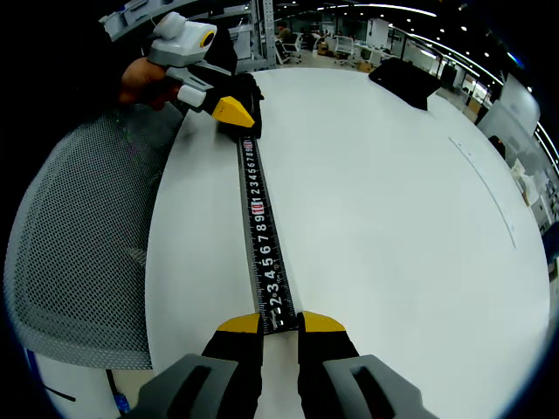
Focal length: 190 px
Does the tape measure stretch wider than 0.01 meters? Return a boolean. true
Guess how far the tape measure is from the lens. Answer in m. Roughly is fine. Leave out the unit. 0.12
